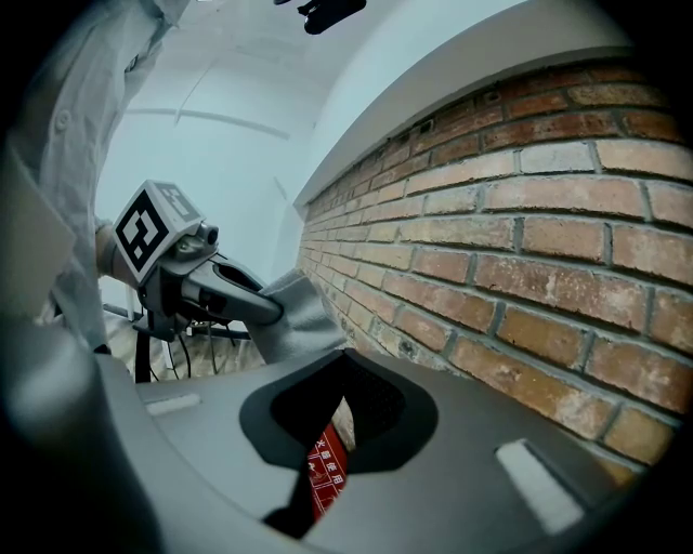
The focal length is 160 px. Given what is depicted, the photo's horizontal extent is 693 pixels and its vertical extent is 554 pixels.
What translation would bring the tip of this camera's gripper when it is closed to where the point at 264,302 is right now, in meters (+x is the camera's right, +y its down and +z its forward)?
(-0.080, -0.022, 0.054)

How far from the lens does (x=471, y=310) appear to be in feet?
0.657

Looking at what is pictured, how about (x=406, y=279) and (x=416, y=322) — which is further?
(x=406, y=279)

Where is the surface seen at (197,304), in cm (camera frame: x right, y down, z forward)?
(-14.9, 3.1, 12.8)

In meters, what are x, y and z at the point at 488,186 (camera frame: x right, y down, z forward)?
(0.223, -0.137, 0.191)

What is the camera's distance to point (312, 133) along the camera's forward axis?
1.389 meters

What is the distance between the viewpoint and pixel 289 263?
56.11 inches

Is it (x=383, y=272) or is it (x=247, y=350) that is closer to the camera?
(x=383, y=272)

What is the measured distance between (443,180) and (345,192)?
50.4cm

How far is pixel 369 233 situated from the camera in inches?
18.83

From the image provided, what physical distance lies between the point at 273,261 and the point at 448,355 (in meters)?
1.436

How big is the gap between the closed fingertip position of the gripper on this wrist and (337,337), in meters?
0.075

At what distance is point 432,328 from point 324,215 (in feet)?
2.746

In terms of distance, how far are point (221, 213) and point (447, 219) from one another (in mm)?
1580

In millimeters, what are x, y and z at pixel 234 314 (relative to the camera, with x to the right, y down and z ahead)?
(-114, 42, 144)

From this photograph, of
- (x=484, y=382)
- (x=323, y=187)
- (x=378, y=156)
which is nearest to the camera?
(x=484, y=382)

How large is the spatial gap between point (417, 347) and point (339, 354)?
231 mm

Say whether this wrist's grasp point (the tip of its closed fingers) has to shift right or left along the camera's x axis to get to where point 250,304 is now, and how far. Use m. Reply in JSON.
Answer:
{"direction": "left", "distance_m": 0.090}

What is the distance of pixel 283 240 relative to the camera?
4.557 feet

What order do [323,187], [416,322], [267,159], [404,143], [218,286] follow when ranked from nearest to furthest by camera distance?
[218,286], [416,322], [404,143], [323,187], [267,159]

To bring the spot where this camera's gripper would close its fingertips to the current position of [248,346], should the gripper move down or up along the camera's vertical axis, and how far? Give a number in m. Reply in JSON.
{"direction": "down", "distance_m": 0.688}

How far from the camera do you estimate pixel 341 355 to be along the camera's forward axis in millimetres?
99

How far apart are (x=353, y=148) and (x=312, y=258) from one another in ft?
2.074

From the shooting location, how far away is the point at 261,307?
156 mm

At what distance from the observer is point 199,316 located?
0.169 metres

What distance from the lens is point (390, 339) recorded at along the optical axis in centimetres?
32.9

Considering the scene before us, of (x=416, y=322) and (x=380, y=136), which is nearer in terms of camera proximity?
(x=416, y=322)
